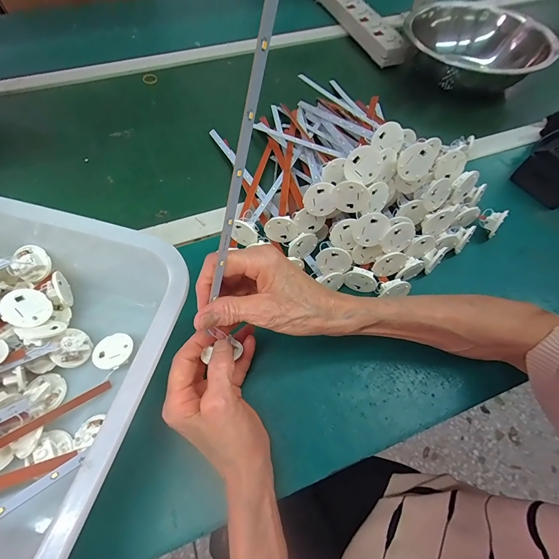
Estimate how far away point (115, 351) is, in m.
0.306
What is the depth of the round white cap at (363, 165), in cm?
30.8
